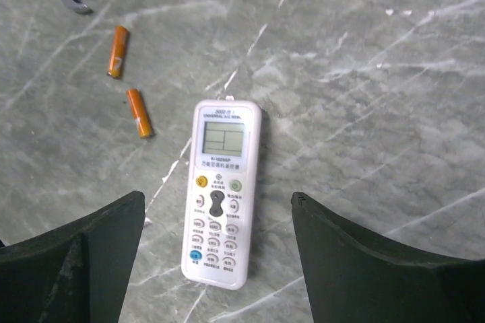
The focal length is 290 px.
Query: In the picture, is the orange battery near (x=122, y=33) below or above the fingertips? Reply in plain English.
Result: The orange battery near (x=122, y=33) appears above the fingertips in the picture.
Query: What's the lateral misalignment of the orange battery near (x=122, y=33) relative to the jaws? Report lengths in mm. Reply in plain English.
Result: For the fingers to line up with the orange battery near (x=122, y=33), the hand should shift 86 mm to the left.
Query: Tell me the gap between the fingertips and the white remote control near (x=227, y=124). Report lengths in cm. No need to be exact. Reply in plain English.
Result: Distance from the claw tips to the white remote control near (x=227, y=124) is estimated at 7 cm.
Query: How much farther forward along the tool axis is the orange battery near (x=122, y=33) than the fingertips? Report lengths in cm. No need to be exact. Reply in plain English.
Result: Moving straight along its axis, the tool tip reaches the level of the orange battery near (x=122, y=33) after 16 cm.
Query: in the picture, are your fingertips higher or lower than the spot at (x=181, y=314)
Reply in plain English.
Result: The fingertips are higher in the picture.
